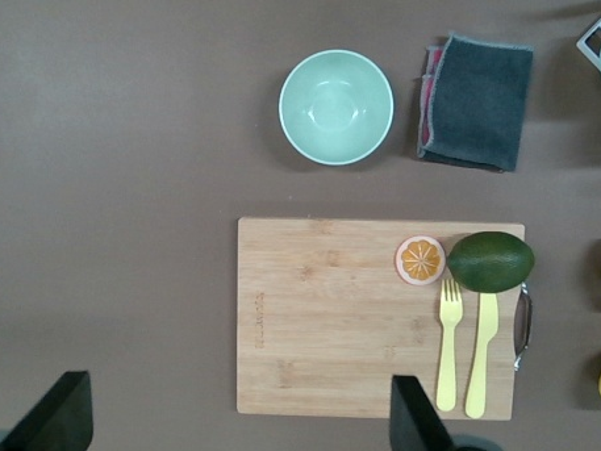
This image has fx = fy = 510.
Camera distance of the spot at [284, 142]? around 59.5 cm
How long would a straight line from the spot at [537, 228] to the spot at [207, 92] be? around 42.0 cm
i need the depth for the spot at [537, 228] around 61.0 cm
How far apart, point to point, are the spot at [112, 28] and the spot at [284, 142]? around 24.3 cm
